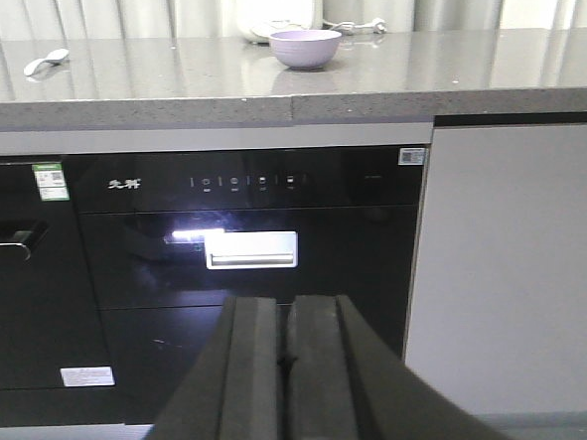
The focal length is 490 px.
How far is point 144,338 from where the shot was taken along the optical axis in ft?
3.198

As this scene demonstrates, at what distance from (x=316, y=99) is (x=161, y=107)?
0.238 metres

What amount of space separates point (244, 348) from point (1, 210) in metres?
0.878

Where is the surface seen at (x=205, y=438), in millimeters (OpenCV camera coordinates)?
(-12, 30, 69)

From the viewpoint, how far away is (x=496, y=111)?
77.2cm

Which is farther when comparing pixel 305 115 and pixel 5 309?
pixel 5 309

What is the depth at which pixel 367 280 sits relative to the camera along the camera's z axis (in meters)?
0.926

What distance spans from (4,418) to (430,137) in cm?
104.6

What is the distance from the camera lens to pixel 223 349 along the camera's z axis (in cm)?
9.4

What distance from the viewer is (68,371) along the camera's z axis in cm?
100.8

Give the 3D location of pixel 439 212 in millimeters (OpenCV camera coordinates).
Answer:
(255, -14, 862)

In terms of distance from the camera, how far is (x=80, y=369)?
39.64 inches

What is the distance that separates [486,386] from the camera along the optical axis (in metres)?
1.066

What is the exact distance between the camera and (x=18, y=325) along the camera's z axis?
37.20 inches

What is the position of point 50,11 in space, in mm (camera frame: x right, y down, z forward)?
(-638, -548, 1270)

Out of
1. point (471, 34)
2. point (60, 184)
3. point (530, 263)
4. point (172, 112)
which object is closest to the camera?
point (172, 112)

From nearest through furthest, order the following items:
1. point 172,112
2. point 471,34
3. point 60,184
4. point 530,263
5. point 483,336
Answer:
point 172,112
point 60,184
point 530,263
point 483,336
point 471,34

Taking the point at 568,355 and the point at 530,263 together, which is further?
the point at 568,355

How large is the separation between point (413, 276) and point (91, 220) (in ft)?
1.924

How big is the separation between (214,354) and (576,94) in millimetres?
835

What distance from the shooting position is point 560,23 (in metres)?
1.291

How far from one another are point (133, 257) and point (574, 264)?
0.805 metres

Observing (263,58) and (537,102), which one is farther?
(263,58)
